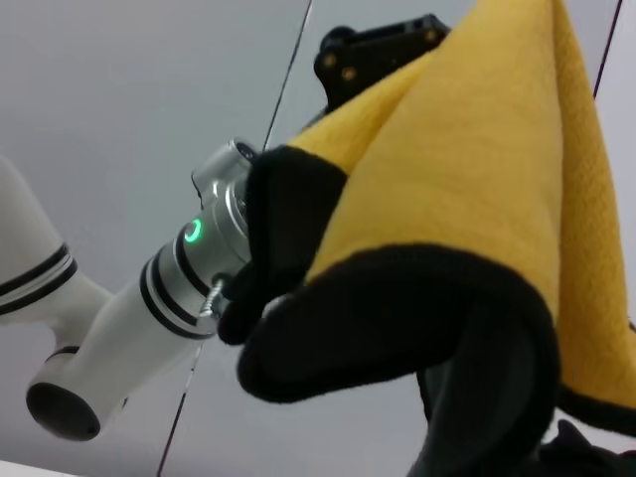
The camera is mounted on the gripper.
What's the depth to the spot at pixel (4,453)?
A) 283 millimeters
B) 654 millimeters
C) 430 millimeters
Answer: B
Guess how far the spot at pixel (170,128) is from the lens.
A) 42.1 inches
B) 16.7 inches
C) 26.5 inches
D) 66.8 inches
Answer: C
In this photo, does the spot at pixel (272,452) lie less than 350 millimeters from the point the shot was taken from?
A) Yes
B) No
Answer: B
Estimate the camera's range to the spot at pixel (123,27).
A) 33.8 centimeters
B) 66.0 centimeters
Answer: B
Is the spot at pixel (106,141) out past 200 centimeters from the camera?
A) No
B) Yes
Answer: A
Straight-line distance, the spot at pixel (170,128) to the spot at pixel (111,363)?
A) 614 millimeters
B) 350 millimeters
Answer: B
